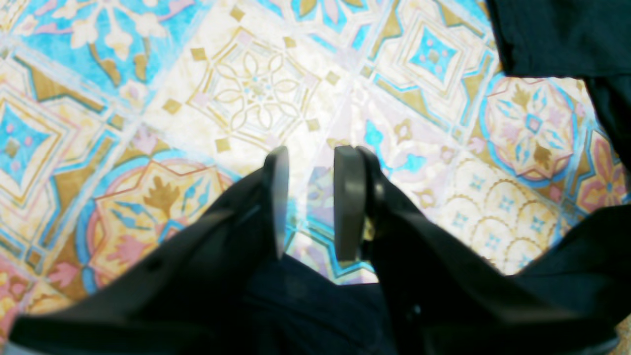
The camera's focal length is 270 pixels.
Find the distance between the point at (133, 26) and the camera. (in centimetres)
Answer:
Its depth is about 14.3 centimetres.
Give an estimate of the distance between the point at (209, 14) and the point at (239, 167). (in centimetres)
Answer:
Straight line: 9.0 centimetres.
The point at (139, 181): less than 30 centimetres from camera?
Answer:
Yes
